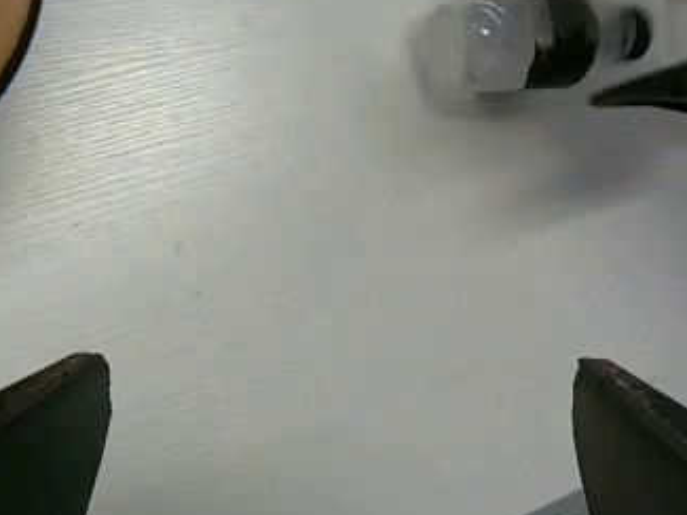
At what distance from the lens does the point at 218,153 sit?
0.42 metres

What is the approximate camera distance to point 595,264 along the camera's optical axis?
0.50 metres

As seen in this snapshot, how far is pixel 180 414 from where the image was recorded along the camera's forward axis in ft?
1.33

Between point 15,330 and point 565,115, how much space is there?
1.071 ft

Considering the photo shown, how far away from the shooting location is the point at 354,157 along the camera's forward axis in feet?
1.46

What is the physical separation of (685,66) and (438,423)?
222 mm

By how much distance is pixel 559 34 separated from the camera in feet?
1.41

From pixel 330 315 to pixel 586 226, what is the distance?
17.1 cm

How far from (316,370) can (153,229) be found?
110 mm

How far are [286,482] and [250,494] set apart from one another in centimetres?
1.9

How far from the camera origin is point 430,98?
1.522 feet

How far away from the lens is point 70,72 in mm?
398

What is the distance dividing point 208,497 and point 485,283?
0.624ft

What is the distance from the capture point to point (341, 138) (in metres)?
0.44

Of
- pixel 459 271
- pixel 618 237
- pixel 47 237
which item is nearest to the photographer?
pixel 47 237

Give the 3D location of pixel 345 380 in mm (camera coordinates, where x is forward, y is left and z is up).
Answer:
(438, -1, -66)

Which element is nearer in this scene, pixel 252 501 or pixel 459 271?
pixel 252 501

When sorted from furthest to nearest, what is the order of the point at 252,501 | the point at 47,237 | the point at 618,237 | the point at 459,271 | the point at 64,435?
the point at 618,237 → the point at 459,271 → the point at 252,501 → the point at 47,237 → the point at 64,435

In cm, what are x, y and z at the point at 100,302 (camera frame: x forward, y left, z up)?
(39.7, 11.5, -2.2)

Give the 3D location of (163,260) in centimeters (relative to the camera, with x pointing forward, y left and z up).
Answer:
(40.8, 8.7, -0.2)

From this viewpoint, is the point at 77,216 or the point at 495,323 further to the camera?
the point at 495,323

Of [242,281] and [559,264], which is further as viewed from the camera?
[559,264]

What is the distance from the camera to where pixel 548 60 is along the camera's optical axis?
1.426 feet
